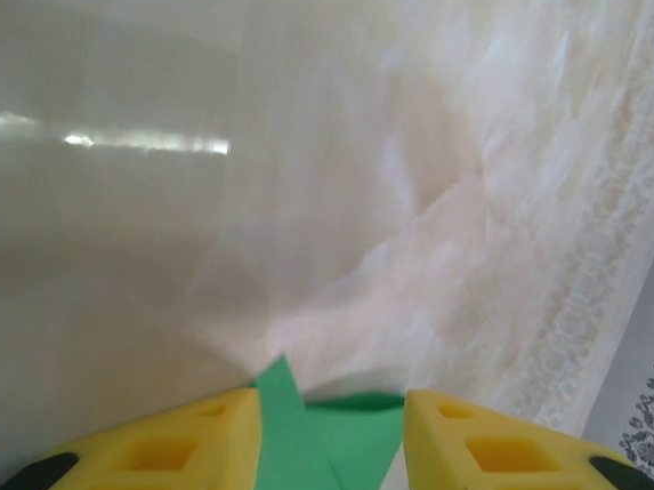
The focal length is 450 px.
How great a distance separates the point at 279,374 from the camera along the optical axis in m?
0.096

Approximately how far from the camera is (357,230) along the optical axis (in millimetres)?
98

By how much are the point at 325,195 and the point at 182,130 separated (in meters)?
0.033

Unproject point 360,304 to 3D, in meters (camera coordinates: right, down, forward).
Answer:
(0.008, 0.014, 0.109)

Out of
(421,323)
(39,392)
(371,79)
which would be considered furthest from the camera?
(421,323)

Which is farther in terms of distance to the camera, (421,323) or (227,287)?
(421,323)

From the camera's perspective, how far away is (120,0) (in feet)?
0.170

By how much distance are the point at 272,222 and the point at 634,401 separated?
0.672m

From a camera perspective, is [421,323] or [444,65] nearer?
[444,65]

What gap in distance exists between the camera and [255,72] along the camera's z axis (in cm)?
6.7

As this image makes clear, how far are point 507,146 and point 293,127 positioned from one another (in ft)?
0.285

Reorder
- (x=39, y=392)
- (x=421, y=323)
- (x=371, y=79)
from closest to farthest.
(x=39, y=392)
(x=371, y=79)
(x=421, y=323)

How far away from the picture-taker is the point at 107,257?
0.061m

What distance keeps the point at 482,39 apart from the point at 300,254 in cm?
7.0

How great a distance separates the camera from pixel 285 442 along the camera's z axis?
10.4cm

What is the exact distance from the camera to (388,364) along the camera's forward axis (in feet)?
0.428

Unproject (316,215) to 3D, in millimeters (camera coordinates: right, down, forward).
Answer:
(-2, -6, 88)

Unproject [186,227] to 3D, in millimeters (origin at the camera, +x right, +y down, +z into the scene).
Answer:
(-21, -3, 68)

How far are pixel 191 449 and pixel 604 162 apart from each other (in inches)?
9.18

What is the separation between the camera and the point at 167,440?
70mm

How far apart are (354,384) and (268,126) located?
0.076m

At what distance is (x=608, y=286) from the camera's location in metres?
0.346

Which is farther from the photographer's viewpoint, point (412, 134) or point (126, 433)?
point (412, 134)
